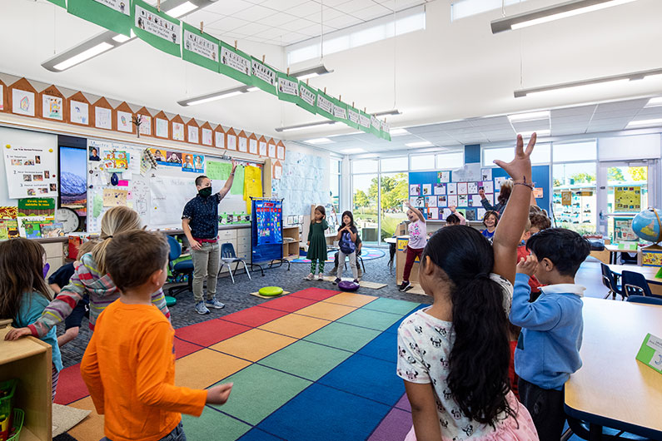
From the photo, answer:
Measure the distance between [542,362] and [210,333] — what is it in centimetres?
314

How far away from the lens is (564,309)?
1.33 metres

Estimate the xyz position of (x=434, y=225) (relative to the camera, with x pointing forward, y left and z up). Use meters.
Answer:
(9.03, -2.64, -0.12)

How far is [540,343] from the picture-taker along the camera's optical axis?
140 centimetres

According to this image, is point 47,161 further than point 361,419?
Yes

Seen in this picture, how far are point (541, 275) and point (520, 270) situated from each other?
0.23 metres

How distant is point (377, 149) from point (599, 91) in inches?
223

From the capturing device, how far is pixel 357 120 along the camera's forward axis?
6.08m

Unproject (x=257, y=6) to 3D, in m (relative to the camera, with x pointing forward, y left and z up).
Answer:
(4.98, 1.03, 3.02)

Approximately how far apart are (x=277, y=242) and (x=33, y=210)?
426 centimetres

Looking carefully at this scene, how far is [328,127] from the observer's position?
857 cm

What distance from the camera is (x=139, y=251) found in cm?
115

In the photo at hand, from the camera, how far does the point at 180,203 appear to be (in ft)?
20.6

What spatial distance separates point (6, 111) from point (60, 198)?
1160 millimetres

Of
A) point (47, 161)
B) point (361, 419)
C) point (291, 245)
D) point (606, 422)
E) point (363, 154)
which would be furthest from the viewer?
point (363, 154)

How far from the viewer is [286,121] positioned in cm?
820

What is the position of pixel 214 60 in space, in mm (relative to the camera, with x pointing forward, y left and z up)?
(3379, 1114, 1532)

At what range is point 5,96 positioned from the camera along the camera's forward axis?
4.30m

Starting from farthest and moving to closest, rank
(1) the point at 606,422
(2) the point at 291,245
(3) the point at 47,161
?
(2) the point at 291,245, (3) the point at 47,161, (1) the point at 606,422

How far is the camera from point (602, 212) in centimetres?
847

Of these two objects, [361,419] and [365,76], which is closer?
[361,419]

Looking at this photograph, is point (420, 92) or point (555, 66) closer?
point (555, 66)

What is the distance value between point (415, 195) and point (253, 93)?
452 centimetres
